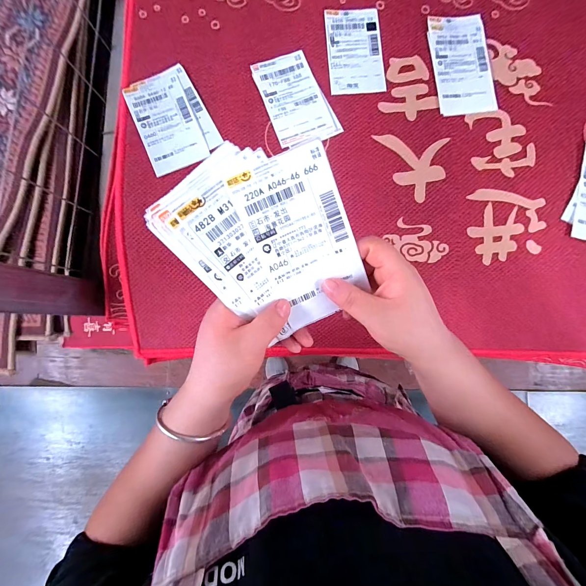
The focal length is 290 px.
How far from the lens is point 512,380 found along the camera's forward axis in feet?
3.746

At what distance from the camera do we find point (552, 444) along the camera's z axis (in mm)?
249

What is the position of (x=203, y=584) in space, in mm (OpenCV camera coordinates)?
(-48, 157, 154)

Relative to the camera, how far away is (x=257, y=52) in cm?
39.8

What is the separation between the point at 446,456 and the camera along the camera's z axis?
0.213 metres

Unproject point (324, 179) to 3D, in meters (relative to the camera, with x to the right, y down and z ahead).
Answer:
(0.023, -0.084, 0.213)

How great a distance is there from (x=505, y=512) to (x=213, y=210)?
0.271 meters

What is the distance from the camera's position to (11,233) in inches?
17.86

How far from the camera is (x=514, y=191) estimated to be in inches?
14.74

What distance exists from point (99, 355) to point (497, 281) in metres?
1.460

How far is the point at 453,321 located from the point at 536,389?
112.6 centimetres

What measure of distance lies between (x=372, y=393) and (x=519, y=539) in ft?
0.922

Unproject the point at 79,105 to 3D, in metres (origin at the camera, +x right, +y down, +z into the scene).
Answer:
(-0.357, -0.314, 0.481)

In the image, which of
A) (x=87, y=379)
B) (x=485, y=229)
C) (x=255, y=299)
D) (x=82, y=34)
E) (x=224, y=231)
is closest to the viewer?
(x=224, y=231)

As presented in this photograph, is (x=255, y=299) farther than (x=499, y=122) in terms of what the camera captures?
No

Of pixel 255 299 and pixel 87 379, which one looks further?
pixel 87 379

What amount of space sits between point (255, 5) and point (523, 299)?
1.810ft

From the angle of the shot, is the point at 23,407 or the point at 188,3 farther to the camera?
the point at 23,407

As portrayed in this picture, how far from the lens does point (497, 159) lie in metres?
0.378

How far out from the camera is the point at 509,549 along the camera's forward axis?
0.525ft

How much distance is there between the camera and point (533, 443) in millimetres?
242

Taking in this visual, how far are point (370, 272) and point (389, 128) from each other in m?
0.258

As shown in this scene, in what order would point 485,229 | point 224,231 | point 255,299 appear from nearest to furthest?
1. point 224,231
2. point 255,299
3. point 485,229
